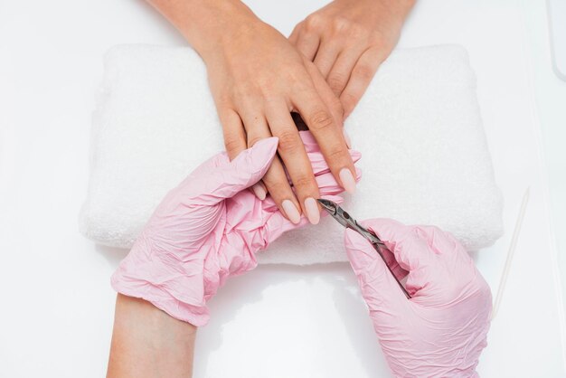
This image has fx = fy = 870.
Figure out the length of the white terry towel at <383, 128>. (in millimetres) A rough figure will do.
Answer: 305
Guess the length of the white plastic stick at <511, 252>. (in millimetres) A rough figure will do.
Answer: 113
Give the 3D distance separating the white plastic stick at <511, 252> and the white terry towel at <383, 128>. (in millimetres) A rough figure will do.
Answer: 151
